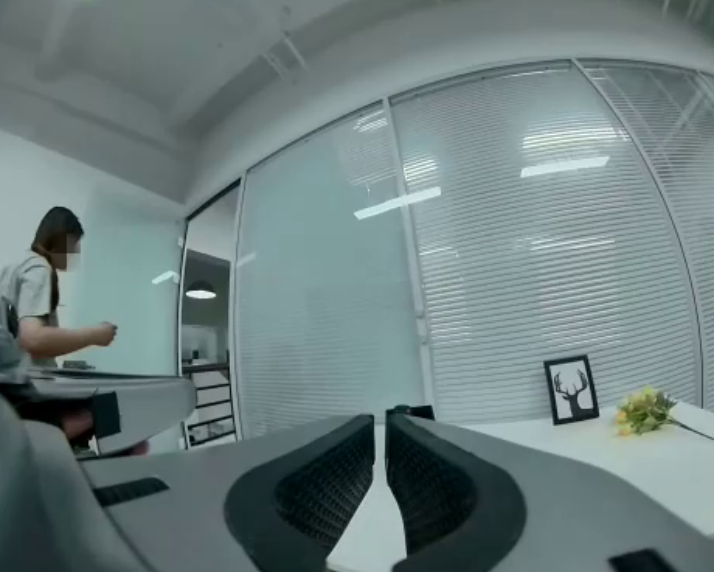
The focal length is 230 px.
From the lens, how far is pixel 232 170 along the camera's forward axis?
1.78m

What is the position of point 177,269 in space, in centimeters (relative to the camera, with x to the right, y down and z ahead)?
(-168.4, -17.6, 195.5)

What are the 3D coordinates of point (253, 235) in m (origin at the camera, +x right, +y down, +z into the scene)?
(-0.650, -0.321, 1.429)

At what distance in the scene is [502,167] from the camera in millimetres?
812

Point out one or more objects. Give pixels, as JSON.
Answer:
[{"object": "box", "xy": [421, 414]}]

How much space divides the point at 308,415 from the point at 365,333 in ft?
1.63

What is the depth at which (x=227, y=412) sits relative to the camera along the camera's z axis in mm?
1828

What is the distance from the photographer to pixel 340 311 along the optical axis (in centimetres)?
102.4

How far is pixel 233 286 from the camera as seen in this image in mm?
1421

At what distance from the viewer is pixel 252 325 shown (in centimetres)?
128.3

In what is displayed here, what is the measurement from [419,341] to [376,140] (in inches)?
40.12

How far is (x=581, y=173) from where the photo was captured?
0.65m

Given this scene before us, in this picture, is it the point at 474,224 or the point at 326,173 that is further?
the point at 326,173

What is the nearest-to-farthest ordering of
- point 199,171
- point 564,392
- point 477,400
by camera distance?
1. point 564,392
2. point 477,400
3. point 199,171

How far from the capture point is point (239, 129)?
1.93 meters

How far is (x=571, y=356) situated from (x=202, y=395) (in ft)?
8.50

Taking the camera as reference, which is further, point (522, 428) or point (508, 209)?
point (508, 209)

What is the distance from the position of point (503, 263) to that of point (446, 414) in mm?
590
